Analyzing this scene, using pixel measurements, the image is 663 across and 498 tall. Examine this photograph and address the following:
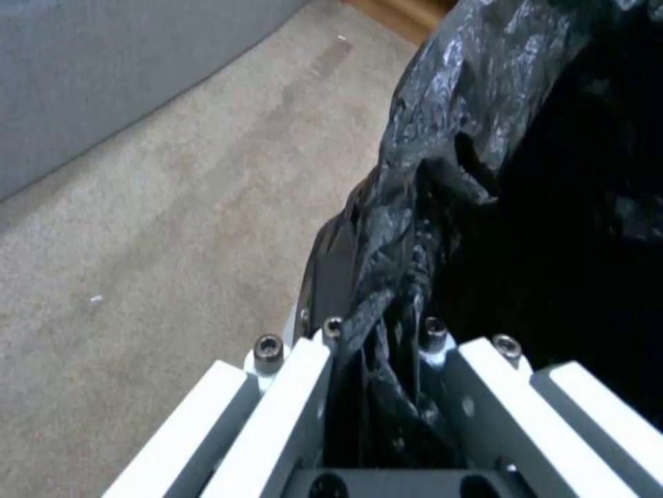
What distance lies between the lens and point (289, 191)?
1.920 ft

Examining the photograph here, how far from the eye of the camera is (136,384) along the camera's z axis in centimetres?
37.1

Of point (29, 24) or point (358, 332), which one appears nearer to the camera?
point (358, 332)

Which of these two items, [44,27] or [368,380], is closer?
[368,380]

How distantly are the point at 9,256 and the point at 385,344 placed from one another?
505 mm

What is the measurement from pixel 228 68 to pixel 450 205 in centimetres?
70.9

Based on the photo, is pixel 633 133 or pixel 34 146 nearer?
pixel 633 133

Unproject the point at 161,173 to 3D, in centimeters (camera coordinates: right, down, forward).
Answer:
(-26.8, -8.8, 52.7)

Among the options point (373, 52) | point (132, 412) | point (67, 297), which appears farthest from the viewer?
point (373, 52)

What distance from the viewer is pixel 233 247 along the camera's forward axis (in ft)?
1.628

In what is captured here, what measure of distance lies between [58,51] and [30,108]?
0.062 m

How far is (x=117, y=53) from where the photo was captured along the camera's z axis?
0.479 metres

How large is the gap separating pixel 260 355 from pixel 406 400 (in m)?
0.041

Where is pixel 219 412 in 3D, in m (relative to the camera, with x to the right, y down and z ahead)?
(-0.025, 0.027, 0.073)

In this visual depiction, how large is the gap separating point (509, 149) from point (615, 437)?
0.073 metres

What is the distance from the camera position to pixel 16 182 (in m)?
0.430

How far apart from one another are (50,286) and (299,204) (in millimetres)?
345

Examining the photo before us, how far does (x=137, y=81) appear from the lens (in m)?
0.528

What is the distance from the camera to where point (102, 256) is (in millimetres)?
433

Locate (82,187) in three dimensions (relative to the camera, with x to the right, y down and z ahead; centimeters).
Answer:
(-35.4, -6.5, 47.3)

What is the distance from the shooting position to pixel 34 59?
39.0cm

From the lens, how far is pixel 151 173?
0.522 m

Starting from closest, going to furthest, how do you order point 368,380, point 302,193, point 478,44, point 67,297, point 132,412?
point 368,380, point 478,44, point 132,412, point 67,297, point 302,193
